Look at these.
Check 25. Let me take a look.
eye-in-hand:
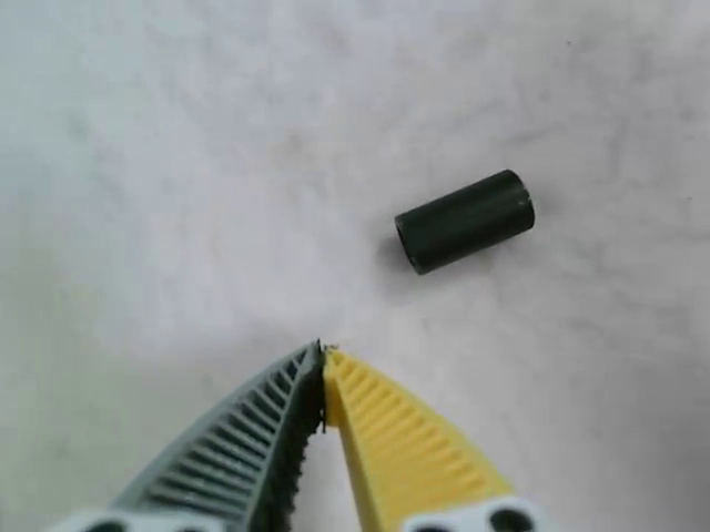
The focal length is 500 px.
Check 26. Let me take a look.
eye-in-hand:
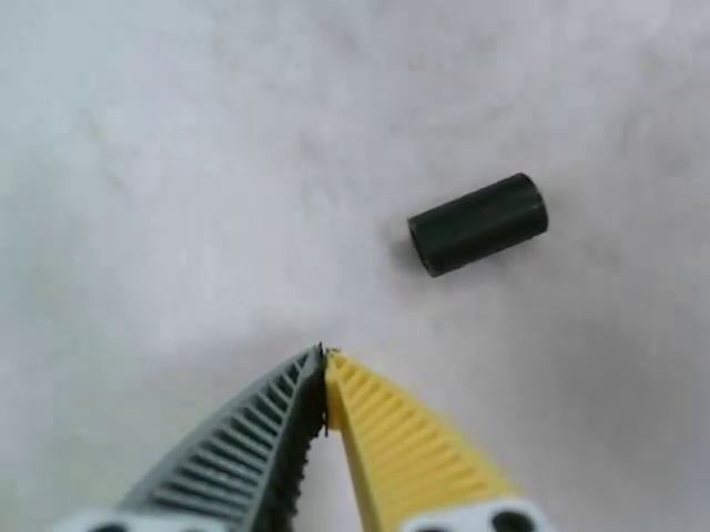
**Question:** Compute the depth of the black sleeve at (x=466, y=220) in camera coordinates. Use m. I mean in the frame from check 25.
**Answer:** 0.133m

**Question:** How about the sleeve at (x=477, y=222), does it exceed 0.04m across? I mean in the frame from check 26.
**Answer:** no

